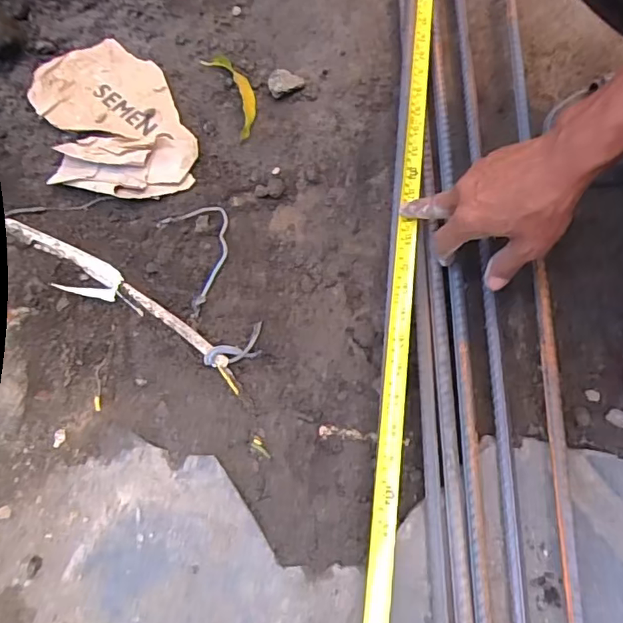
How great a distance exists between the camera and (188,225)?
52.8 cm

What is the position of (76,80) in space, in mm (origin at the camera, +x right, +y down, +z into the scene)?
(-266, -261, 600)

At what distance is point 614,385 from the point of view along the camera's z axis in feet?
1.55

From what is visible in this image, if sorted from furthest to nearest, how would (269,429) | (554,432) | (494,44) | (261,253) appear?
(494,44) > (261,253) > (269,429) > (554,432)

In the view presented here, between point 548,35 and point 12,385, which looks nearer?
point 12,385

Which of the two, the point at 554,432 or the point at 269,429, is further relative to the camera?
the point at 269,429

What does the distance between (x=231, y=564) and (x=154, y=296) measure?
241 mm

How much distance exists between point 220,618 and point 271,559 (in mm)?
57

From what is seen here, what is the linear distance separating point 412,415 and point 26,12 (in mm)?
628

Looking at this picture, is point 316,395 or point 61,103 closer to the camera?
point 316,395

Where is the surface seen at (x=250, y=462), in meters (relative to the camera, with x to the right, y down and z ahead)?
(-0.053, 0.131, 0.462)

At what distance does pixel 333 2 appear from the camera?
0.65 metres

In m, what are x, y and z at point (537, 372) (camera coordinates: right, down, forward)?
(0.207, 0.056, 0.486)

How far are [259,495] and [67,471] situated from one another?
162 mm

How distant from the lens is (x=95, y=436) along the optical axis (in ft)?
1.49

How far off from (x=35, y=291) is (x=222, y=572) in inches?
11.38

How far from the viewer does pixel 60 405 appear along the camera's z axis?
17.84 inches

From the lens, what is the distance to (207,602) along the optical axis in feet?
1.37

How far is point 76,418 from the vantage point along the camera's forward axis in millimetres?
455

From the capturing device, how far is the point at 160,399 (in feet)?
1.53

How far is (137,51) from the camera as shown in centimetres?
62.8

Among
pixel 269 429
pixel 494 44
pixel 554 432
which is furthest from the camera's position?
pixel 494 44

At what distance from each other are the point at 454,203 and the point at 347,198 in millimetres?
158
